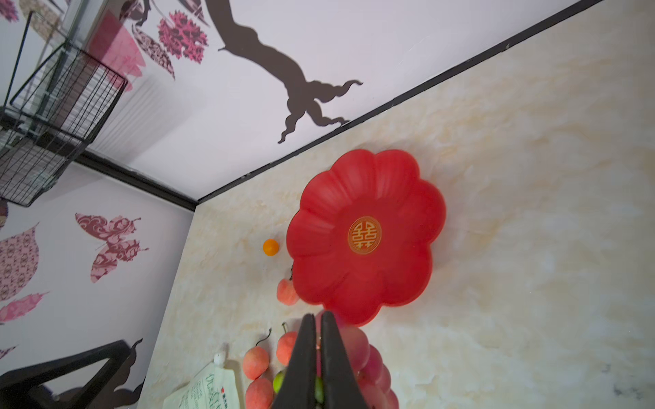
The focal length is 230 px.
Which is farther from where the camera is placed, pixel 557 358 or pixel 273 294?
pixel 273 294

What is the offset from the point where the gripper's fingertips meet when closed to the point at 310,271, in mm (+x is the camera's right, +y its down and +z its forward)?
(-13, 67, 280)

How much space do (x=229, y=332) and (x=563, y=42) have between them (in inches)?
28.34

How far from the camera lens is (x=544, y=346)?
22.0 cm

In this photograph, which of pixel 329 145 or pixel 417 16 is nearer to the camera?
pixel 417 16

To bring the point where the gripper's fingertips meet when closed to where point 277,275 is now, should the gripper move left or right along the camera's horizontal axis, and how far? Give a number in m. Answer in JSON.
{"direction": "left", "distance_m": 0.080}

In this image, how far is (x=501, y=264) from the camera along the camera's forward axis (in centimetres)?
26.3

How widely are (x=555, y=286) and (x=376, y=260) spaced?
0.630 ft

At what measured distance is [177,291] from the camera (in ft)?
2.131

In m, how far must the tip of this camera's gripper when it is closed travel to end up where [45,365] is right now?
0.253

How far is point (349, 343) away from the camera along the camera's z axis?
0.341 feet

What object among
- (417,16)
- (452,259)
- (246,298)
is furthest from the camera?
(246,298)

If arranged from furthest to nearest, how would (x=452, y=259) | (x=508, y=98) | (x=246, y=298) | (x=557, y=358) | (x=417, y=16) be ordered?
(x=246, y=298) > (x=417, y=16) > (x=508, y=98) > (x=452, y=259) > (x=557, y=358)

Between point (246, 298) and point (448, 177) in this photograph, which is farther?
point (246, 298)

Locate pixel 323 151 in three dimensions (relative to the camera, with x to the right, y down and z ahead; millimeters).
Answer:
(12, -92, 528)

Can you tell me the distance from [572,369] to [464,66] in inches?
16.87

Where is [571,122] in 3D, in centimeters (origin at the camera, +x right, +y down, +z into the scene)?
(30.8, -8.2, 27.9)

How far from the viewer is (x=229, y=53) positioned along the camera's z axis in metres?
0.443

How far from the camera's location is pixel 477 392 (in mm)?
234

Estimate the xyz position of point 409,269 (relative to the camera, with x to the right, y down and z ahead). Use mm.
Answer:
(116, 90, 293)

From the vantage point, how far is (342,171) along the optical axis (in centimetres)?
41.6

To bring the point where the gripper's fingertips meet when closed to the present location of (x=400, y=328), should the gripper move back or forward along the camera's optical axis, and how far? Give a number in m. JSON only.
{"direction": "forward", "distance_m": 0.202}

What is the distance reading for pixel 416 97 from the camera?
0.436 m

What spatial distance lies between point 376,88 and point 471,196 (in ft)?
0.944

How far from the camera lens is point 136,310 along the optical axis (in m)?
0.654

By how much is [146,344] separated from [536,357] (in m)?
0.857

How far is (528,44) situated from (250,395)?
649 millimetres
